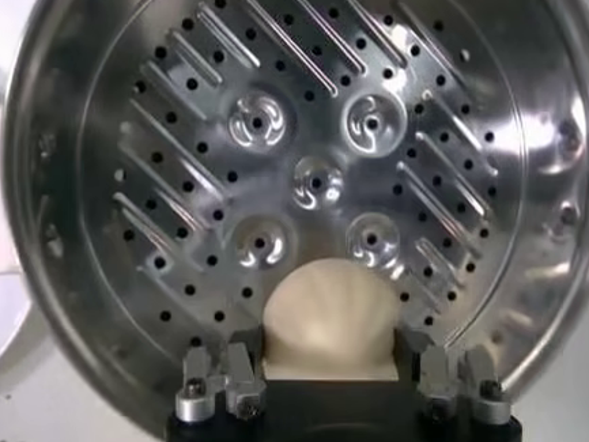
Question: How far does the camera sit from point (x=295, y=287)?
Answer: 23 cm.

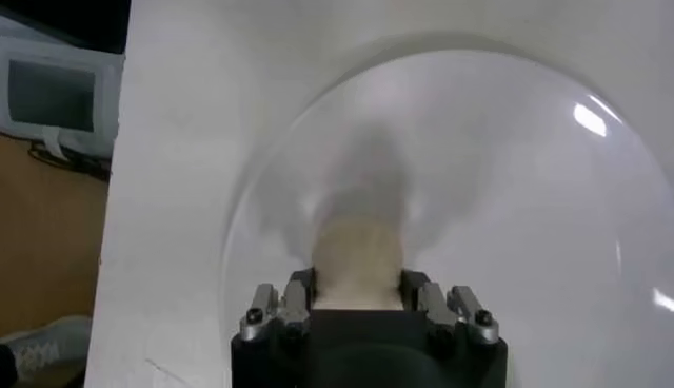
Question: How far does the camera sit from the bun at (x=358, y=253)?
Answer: 23 cm.

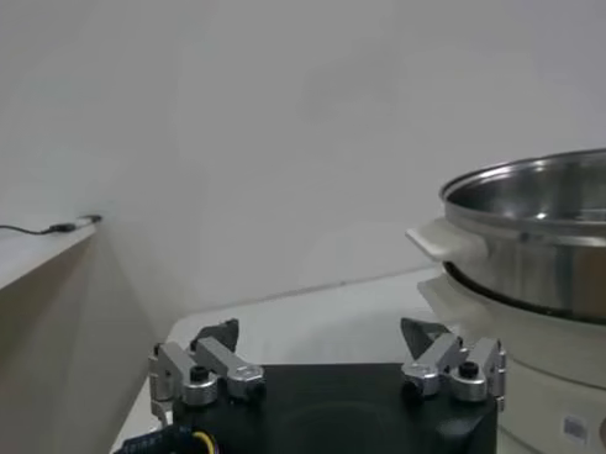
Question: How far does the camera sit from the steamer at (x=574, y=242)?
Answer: 27 cm.

